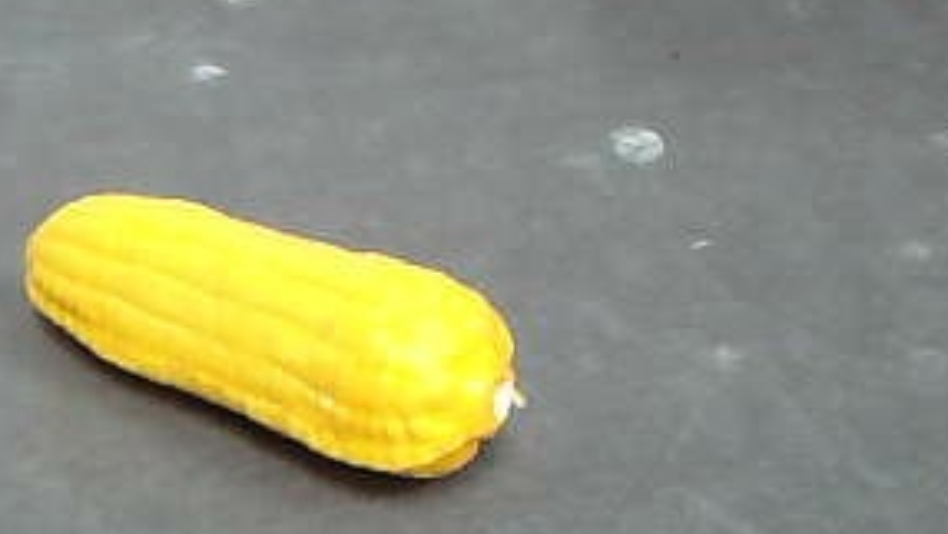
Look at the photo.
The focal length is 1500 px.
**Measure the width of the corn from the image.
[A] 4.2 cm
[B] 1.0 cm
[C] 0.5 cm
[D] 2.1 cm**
[A]

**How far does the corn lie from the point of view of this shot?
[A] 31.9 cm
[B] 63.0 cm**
[A]

